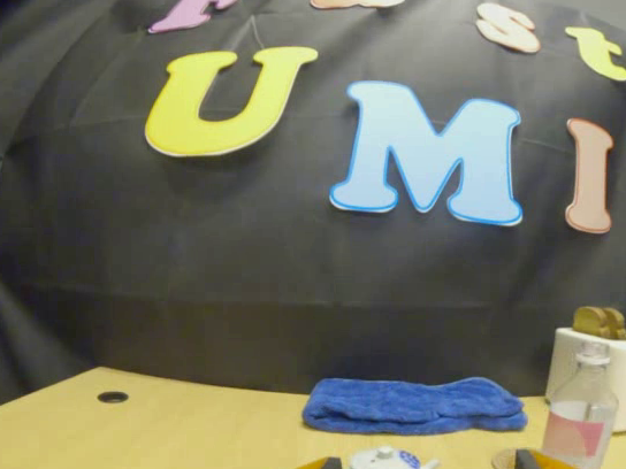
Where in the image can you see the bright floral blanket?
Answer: no bright floral blanket visible
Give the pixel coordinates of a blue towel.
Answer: (414, 405)
